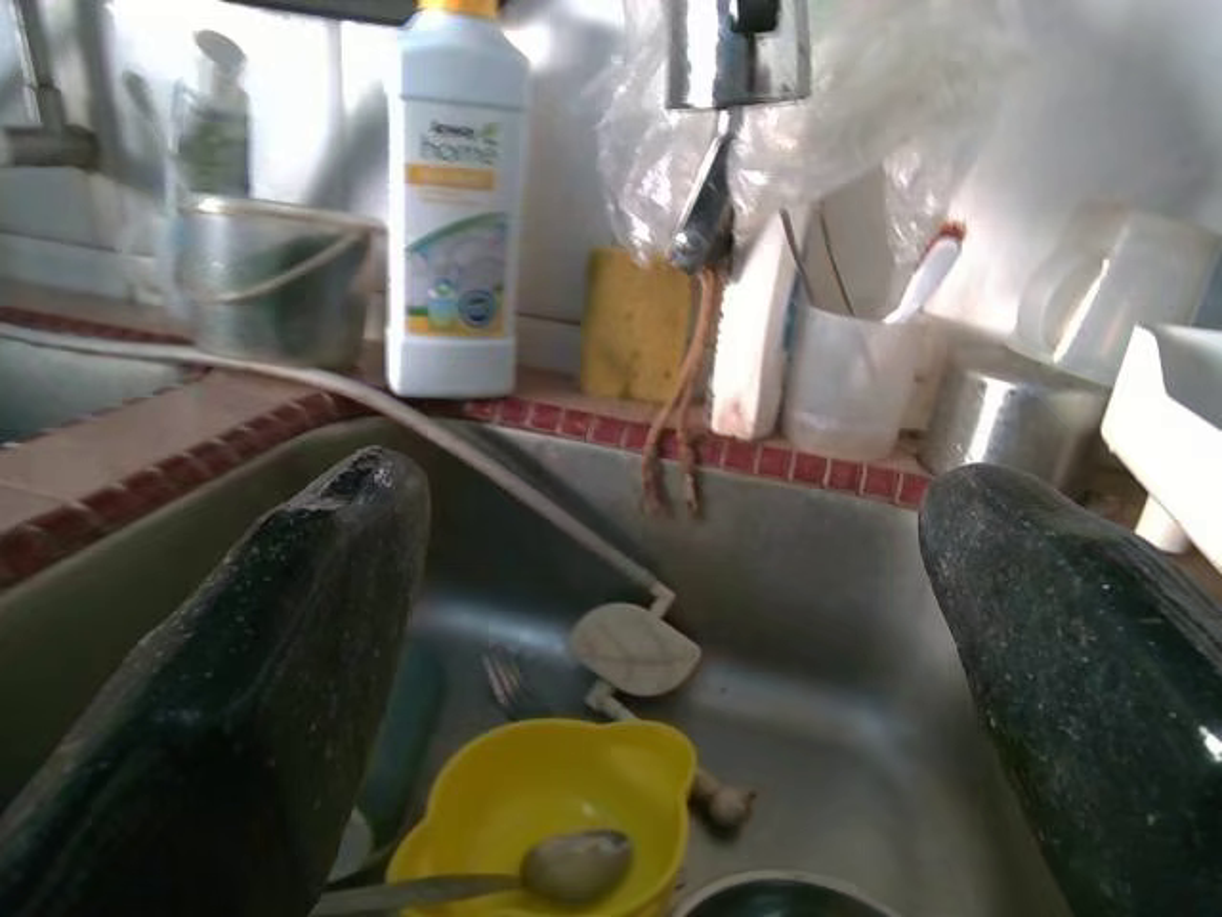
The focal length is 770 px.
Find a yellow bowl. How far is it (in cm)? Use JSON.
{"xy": [531, 782], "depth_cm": 35.7}
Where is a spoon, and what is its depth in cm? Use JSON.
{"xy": [579, 868], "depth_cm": 32.0}
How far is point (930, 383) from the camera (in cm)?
45.1
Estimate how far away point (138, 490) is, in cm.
33.3
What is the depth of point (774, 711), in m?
0.461
